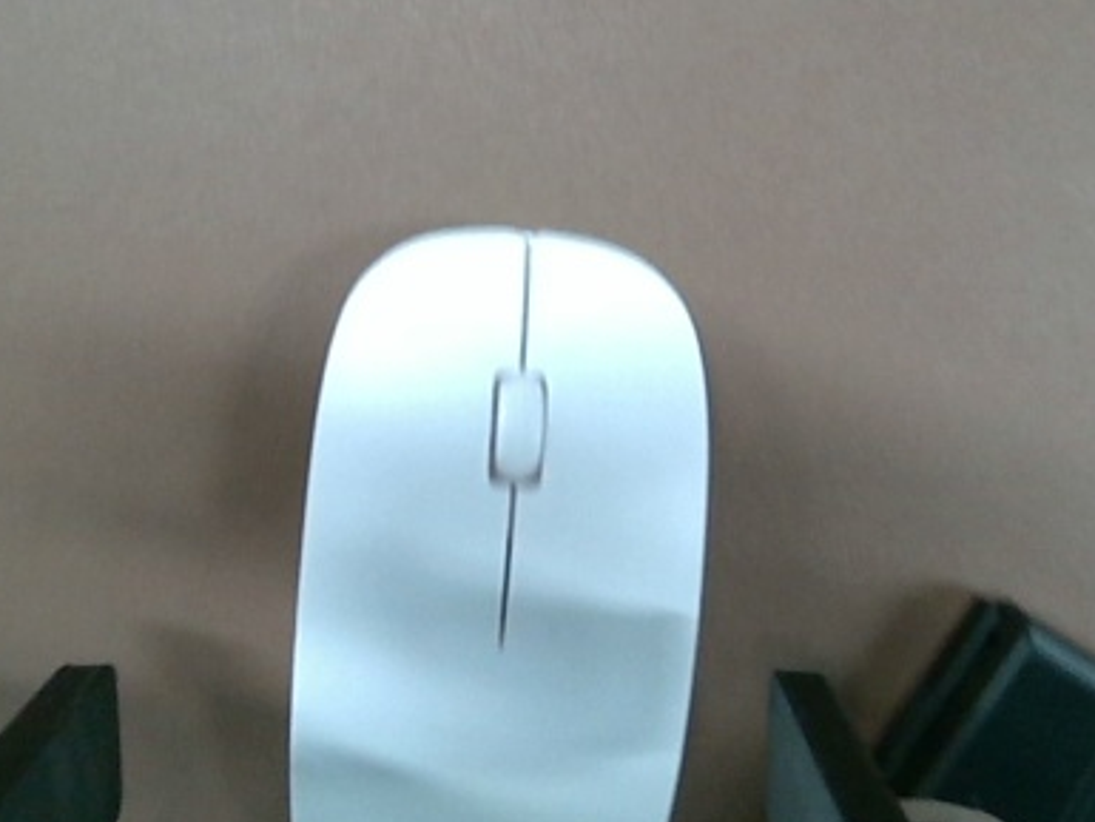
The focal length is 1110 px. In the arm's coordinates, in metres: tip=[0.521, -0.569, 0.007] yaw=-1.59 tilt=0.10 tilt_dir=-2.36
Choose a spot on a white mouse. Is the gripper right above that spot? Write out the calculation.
White mouse: pixel (504, 584)
Where the gripper would land: (445, 696)
Error right in the picture ≈ 0.009 m
Error up in the picture ≈ 0.021 m
Picture right, in the arm's axes = (cos(yaw), sin(yaw)) = (cos(-1.59), sin(-1.59)) = (-0.019, -1.000)
Picture up, in the arm's axes = (-sin(yaw), cos(yaw)) = (1.000, -0.019)
Move = error right × picture right + error up × picture up = 0.009 × (-0.019, -1.000) + 0.021 × (1.000, -0.019) = (0.021, -0.009) m
Target = tip + move = (0.521, -0.569) + (0.021, -0.009) = (0.542, -0.578) m
Distance to move = √(0.021² + (-0.009)²) = 0.023 m
Lined up (within 0.02 m)? 0.023 ≥ 0.02, so no
